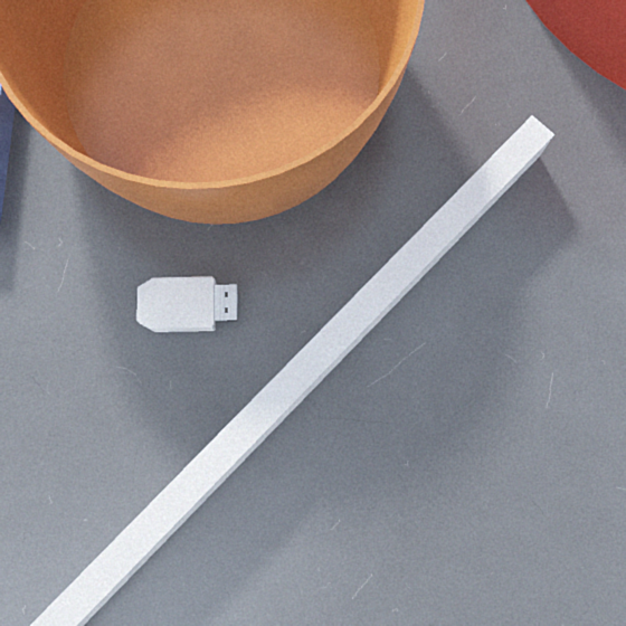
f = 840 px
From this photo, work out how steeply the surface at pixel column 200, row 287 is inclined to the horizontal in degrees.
0 degrees

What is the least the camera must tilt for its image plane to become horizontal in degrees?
12 degrees

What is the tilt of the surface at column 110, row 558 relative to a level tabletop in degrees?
0 degrees

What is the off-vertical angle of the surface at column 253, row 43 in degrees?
90 degrees

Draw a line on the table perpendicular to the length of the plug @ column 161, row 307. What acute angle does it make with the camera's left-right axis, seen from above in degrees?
90 degrees

